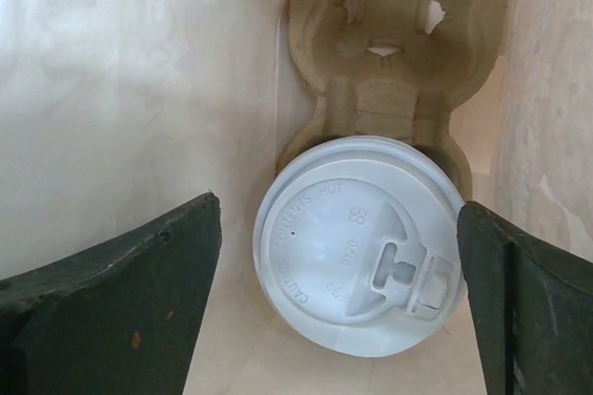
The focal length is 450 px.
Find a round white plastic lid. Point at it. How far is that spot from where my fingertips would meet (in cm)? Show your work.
Where the fingertips would meet: pixel (338, 207), depth ~ 14.9 cm
Round white plastic lid: pixel (355, 252), depth ~ 18.2 cm
Ahead = object depth - fingertip depth = 18.2 - 14.9 = 3.3 cm
Right of the fingertips ~ 0.6 cm
Down from the fingertips ~ 2.2 cm
Distance = sqrt(ahead**2 + right**2 + down**2) = sqrt(3.3**2 + 0.6**2 + 2.2**2) = 4.0 cm
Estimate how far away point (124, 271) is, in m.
0.090
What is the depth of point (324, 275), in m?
0.183
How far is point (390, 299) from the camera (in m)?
0.182
